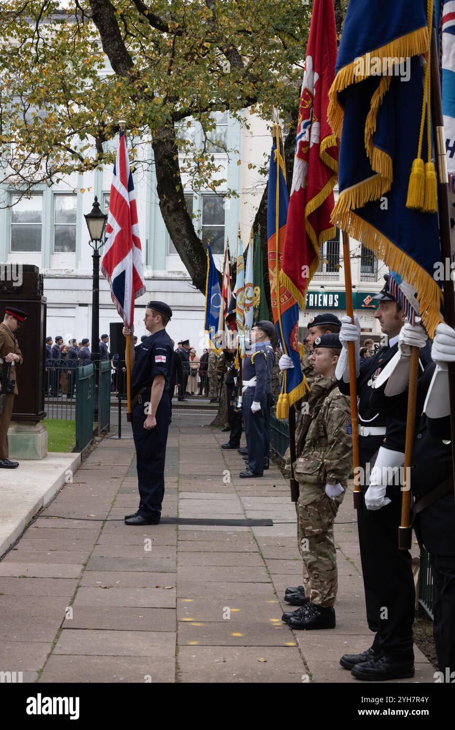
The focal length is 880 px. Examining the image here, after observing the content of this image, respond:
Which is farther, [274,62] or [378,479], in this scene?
[274,62]

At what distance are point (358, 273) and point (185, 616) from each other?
3085 centimetres

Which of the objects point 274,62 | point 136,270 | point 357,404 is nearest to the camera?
point 357,404

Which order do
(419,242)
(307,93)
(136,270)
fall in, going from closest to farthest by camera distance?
(419,242), (307,93), (136,270)

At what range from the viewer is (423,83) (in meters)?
3.88

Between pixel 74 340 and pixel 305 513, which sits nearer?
pixel 305 513

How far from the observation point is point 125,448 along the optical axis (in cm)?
1499

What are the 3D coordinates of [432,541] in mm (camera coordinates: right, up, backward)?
(861, -738, -3695)

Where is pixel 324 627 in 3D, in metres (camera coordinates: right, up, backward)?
(0.60, -1.63, -5.47)

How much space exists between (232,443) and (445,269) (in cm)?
1201

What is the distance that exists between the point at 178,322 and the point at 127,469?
22297 millimetres

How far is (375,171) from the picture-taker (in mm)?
3969

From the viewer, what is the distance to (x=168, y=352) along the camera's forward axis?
8.50 meters

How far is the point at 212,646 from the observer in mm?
5039

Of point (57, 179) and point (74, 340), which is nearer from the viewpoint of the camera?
point (57, 179)

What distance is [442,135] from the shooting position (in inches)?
140

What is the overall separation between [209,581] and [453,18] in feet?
13.6

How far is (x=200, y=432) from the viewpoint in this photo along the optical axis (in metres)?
18.4

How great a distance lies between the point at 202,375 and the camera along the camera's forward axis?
1112 inches

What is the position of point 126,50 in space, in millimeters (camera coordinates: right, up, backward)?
(-1933, 6027, -16906)

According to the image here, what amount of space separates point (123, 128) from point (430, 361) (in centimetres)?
620

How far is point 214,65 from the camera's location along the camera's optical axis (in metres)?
17.2

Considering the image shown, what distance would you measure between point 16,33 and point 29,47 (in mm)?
1158
